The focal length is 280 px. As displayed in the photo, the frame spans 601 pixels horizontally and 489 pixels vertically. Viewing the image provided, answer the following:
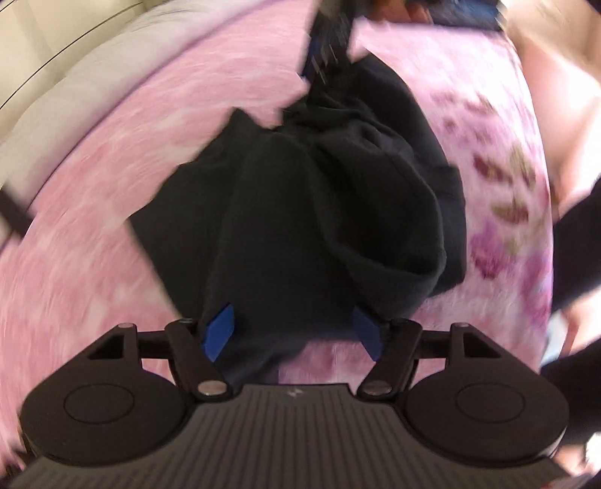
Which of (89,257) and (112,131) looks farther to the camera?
(112,131)

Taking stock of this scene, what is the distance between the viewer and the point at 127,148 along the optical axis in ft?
1.381

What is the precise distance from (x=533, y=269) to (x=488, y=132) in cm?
19.5

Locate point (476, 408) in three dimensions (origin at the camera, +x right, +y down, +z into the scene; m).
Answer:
(0.041, 0.037, 0.047)

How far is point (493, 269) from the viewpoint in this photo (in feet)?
0.699

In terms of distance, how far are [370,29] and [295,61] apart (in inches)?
9.54

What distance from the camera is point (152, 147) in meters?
0.400

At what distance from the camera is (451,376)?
2.38 inches

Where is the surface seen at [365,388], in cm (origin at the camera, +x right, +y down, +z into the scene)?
(1.6, 3.5, 6.2)

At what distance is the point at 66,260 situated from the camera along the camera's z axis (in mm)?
329

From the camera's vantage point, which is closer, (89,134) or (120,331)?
(120,331)

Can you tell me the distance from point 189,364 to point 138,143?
19.12 inches

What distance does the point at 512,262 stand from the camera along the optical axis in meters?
0.210

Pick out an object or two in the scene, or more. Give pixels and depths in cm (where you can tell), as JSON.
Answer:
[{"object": "black garment", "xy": [300, 210]}, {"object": "pink rose-pattern blanket", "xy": [94, 225], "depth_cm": 34.2}]

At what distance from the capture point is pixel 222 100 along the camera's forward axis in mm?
422

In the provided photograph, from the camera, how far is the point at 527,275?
20.0 cm

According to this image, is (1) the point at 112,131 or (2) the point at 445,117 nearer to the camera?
(2) the point at 445,117

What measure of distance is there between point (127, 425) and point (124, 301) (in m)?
0.284
